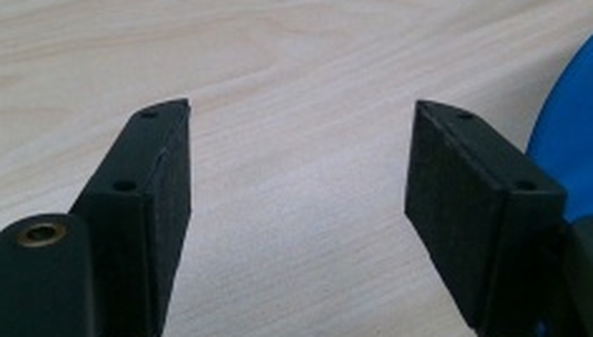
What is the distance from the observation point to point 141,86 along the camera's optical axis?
0.18m

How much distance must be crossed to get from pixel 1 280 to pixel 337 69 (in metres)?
0.15

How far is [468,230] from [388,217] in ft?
0.26

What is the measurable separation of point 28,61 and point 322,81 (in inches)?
4.11

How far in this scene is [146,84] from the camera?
7.31 inches

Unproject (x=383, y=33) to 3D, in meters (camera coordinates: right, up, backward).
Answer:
(0.033, 0.052, -0.209)

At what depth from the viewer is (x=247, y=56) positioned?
0.20 m

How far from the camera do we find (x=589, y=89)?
154mm

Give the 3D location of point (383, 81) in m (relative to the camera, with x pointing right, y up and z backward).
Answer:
(0.031, 0.031, -0.196)

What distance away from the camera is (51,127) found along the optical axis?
173mm

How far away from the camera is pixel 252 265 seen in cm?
15.4

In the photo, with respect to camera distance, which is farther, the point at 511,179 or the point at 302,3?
the point at 302,3

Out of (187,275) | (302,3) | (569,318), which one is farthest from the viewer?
(302,3)

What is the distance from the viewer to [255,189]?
0.17 metres

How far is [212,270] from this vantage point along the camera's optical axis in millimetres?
152

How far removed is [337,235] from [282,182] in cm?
2.4

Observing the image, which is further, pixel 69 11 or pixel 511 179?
pixel 69 11

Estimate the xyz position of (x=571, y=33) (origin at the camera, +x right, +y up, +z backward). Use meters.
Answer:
(0.108, 0.053, -0.218)

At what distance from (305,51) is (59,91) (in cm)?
8.8

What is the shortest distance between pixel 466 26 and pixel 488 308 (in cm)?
15.6

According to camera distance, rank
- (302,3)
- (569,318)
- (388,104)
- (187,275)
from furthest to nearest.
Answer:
(302,3) > (388,104) > (187,275) > (569,318)

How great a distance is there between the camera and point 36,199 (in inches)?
6.22

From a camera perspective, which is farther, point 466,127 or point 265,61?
point 265,61
